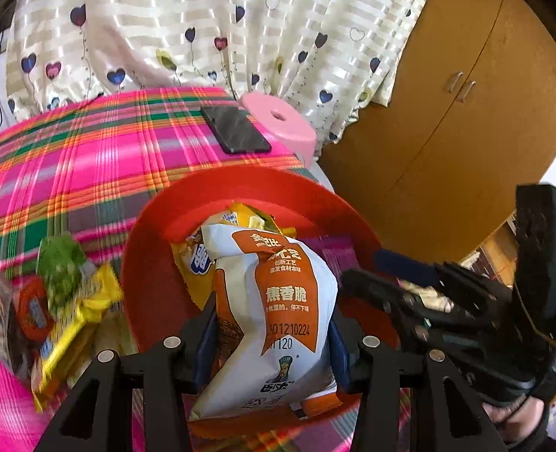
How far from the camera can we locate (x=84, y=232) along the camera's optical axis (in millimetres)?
165

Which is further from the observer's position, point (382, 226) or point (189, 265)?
point (382, 226)

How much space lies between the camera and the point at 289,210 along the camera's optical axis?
26.0 centimetres

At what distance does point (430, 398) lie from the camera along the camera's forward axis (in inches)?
1.66

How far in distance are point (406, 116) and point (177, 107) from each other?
0.77 metres

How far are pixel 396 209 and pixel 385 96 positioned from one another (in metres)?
0.45

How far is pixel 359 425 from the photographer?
4.1cm

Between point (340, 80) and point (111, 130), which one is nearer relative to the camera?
point (111, 130)

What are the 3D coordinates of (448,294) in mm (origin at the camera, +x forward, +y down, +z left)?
(139, 51, -134)

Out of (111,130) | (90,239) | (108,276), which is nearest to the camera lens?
(108,276)

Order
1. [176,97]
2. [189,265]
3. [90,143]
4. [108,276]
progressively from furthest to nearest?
1. [176,97]
2. [90,143]
3. [189,265]
4. [108,276]

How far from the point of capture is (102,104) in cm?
31.5

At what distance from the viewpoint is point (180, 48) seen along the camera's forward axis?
0.41m

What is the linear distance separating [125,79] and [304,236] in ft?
1.86

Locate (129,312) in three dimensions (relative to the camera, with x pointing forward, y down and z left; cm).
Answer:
(10.3, 4.7, 8.2)

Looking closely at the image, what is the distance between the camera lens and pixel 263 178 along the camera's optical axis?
231mm

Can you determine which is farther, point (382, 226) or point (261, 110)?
point (382, 226)

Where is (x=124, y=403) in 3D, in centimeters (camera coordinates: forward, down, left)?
(4.6, 5.7, 5.0)

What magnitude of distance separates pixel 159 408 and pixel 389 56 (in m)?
0.99

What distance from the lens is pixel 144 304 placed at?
0.14 meters

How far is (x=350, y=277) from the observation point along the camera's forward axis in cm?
14.3

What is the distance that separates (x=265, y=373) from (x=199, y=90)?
22.12 inches

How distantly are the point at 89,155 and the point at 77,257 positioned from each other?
18.5 cm
